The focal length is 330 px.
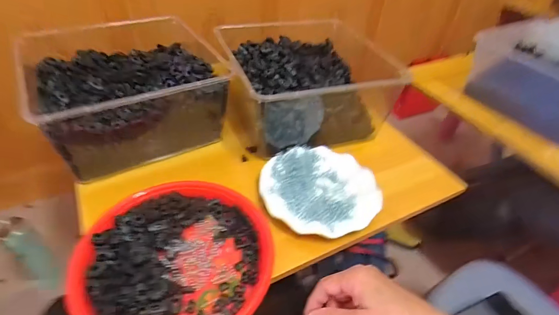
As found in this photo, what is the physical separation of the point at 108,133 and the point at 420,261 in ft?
2.900

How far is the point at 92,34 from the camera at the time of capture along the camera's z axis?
85.1cm

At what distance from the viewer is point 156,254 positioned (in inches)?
16.43

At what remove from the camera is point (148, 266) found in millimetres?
407

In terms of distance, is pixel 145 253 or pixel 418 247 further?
pixel 418 247

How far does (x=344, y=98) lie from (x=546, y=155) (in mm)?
481

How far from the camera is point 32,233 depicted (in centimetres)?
79.8

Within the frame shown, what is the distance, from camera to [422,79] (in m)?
0.947

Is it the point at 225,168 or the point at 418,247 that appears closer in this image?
the point at 225,168

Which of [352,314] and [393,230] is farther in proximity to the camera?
[393,230]

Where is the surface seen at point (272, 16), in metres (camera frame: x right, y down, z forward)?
(-0.024, -0.477, 1.109)

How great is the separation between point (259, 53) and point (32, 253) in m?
0.736

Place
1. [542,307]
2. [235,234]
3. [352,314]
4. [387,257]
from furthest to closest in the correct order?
[387,257]
[542,307]
[235,234]
[352,314]

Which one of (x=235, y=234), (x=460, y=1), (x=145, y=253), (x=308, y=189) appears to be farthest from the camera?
(x=460, y=1)

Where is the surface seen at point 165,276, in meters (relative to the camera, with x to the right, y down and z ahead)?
(-0.140, 0.146, 0.400)

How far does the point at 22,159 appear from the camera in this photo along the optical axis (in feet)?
3.489

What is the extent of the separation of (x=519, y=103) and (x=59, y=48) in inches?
43.32

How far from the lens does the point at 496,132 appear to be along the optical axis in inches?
32.21

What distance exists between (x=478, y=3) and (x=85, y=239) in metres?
1.589

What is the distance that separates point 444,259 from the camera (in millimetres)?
966

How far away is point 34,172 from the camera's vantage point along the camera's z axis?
43.30 inches

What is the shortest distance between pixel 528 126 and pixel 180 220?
77.5 centimetres

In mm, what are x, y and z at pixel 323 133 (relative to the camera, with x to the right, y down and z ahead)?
(81, -44, 604)
